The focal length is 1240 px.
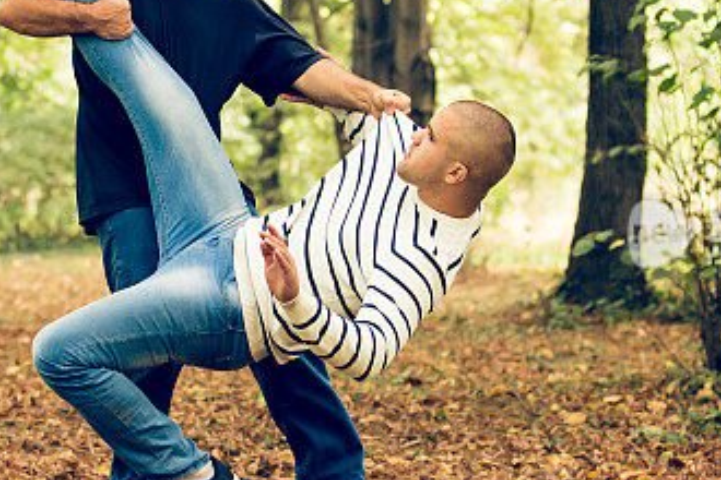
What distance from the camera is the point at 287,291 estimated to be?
10.4 feet

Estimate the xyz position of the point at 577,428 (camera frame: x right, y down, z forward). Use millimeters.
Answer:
(974, 855, 5723)

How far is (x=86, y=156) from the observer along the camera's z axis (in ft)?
12.6

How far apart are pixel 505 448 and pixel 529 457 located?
18cm

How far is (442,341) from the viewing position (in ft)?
27.5

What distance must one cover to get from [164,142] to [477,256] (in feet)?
40.3

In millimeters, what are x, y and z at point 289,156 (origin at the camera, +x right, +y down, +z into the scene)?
(-1172, -1376, 20196)

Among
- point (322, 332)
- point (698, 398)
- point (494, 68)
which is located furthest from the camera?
point (494, 68)

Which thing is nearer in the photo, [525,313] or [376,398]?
[376,398]

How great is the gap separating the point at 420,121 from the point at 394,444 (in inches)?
252

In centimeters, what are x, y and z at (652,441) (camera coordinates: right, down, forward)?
(124, 87, 545)

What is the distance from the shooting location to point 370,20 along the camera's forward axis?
12334mm

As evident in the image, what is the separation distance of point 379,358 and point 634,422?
2.82 meters

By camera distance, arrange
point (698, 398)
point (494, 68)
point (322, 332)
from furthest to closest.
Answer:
point (494, 68)
point (698, 398)
point (322, 332)

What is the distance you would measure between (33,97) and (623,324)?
665 inches

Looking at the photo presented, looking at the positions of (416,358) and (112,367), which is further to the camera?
(416,358)

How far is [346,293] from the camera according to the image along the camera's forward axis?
3.43 metres

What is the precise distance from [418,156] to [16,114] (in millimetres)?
17818

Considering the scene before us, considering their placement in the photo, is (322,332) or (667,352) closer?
(322,332)

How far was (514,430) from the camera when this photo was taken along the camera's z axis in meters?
5.73

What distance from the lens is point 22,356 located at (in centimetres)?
756

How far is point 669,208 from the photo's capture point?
256 inches

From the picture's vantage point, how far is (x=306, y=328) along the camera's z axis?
3.26 metres
